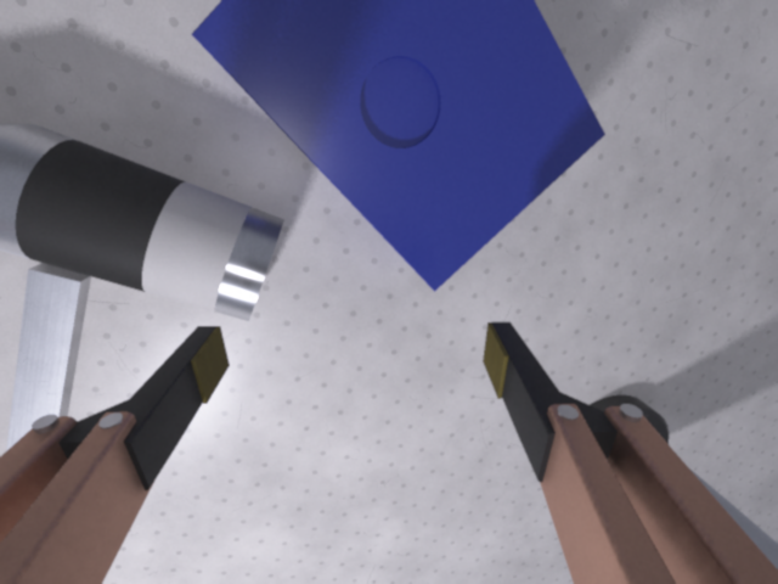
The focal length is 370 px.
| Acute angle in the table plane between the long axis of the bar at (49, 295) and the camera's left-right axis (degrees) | 68 |
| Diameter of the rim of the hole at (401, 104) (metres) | 0.032 |
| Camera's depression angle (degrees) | 66 |
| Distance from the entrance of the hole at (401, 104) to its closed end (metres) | 0.003 |
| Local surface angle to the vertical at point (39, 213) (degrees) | 86 |
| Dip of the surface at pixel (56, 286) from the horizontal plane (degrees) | 0 |
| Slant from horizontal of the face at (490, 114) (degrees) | 0 |
